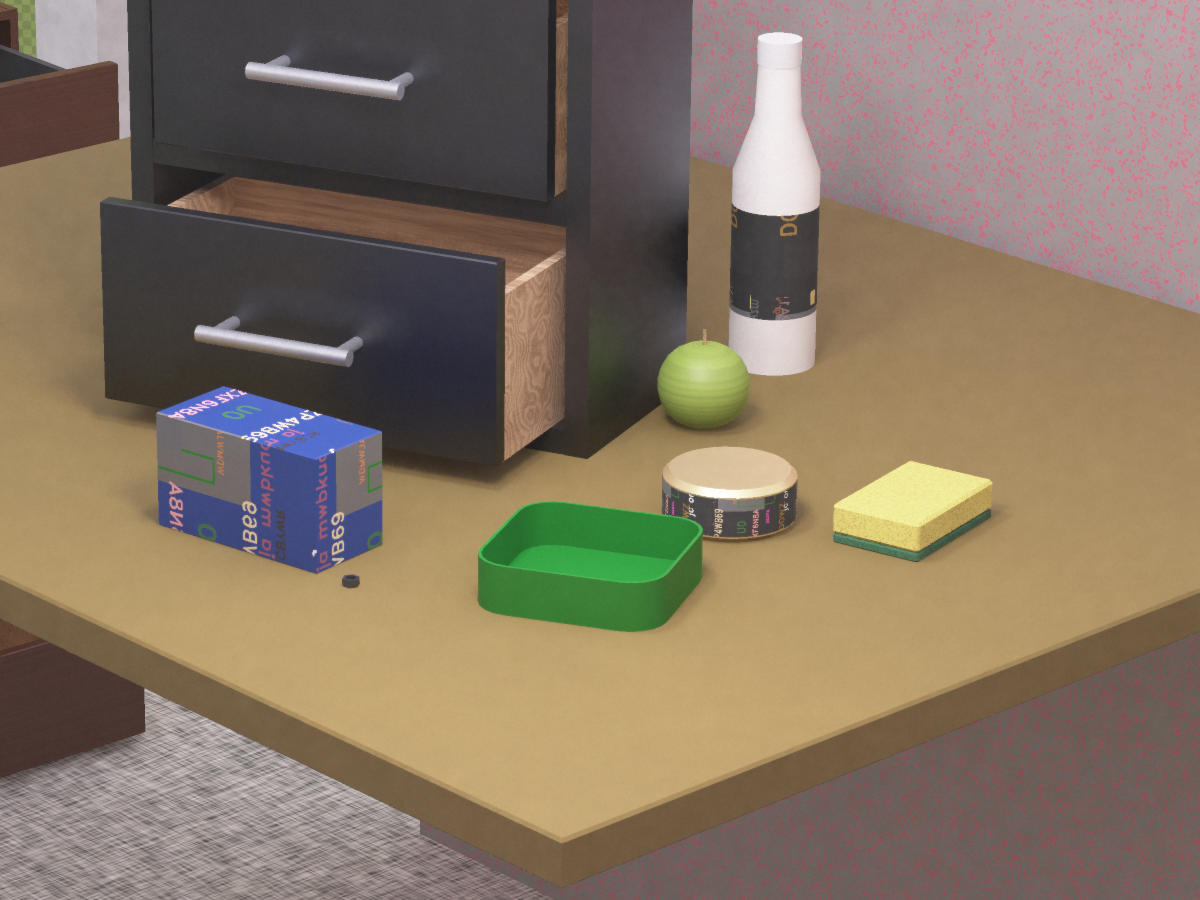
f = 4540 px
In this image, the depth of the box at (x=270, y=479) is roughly two hundred seventy-seven centimetres.
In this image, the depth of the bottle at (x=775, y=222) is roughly three hundred eight centimetres.
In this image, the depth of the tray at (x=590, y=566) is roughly two hundred seventy-eight centimetres.
